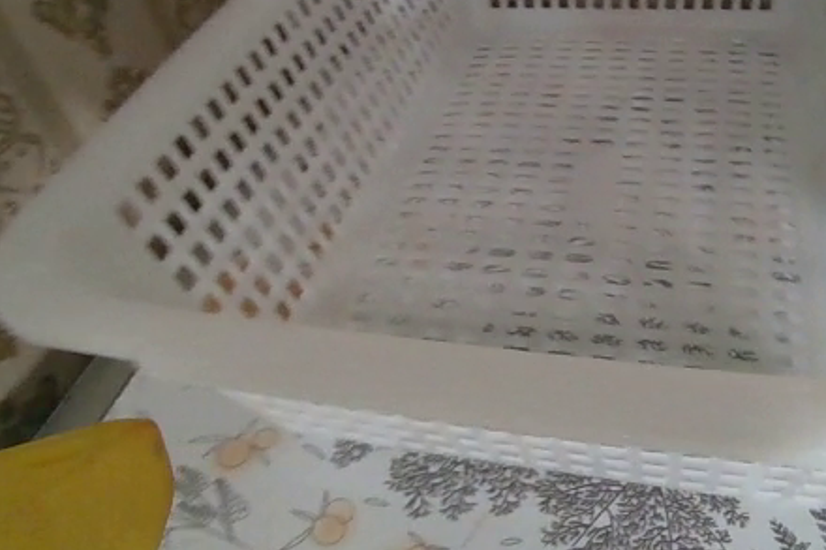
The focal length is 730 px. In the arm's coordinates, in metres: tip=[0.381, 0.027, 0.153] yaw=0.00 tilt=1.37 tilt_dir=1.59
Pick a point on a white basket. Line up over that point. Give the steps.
White basket: at (530, 370)
Going straight down, the gripper lands: below the picture
Offset right in the picture ~ -0.003 m
Offset up in the picture ~ 0.036 m
Picture right, in the arm's axes = (cos(yaw), sin(yaw)) = (cos(0.00), sin(0.00)) = (1.000, 0.000)
Picture up, in the arm's axes = (-sin(yaw), cos(yaw)) = (0.000, 1.000)
Move = offset right * picture right + offset up * picture up = -0.003 * (1.000, 0.000) + 0.036 * (0.000, 1.000) = (-0.003, 0.036) m
Target = tip + move = (0.381, 0.027) + (-0.003, 0.036) = (0.378, 0.063) m
Distance to move = sqrt((-0.003)**2 + 0.036**2) = 0.036 m
Already lined up (within 0.02 m)? 0.036 >= 0.02, so no
